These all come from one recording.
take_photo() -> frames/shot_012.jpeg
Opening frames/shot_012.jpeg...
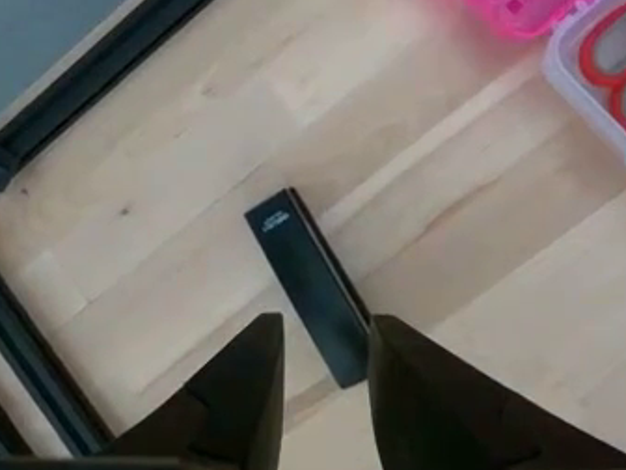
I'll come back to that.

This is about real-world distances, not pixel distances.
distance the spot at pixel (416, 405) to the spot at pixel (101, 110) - 14.2 inches
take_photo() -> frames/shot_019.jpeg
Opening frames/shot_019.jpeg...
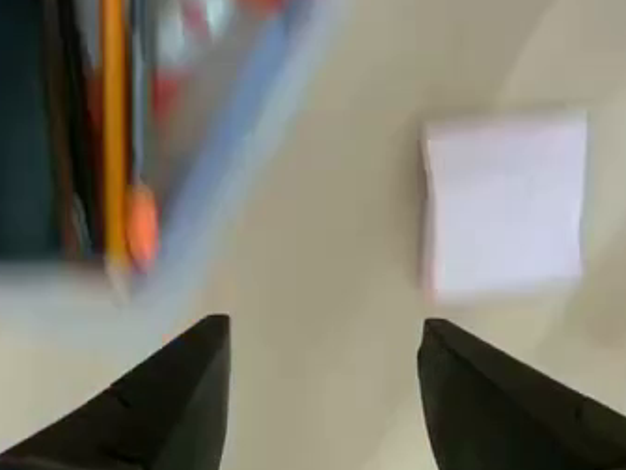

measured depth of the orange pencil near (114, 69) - 8.2 inches
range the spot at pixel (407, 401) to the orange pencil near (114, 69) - 7.9 inches
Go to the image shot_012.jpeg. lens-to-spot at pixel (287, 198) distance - 13.7 inches
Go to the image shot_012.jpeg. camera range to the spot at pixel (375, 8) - 14.6 inches
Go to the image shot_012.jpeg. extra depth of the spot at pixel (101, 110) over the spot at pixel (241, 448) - 12.9 inches
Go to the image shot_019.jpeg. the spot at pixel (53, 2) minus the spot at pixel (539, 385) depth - 4.1 inches
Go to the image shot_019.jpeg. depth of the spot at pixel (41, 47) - 6.9 inches
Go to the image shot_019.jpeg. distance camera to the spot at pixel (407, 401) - 11.7 inches
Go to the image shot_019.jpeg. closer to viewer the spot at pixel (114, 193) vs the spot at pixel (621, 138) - the spot at pixel (114, 193)
